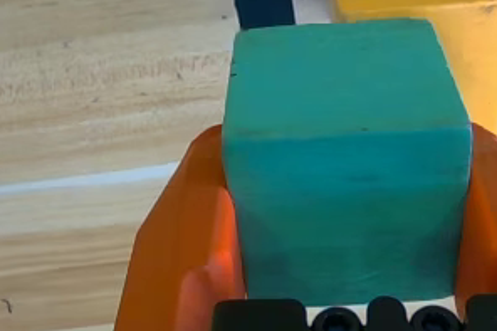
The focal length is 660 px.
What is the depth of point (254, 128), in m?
0.109
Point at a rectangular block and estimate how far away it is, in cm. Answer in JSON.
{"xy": [345, 120], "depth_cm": 10.9}
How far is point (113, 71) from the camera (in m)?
0.245
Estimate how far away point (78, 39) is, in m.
0.238
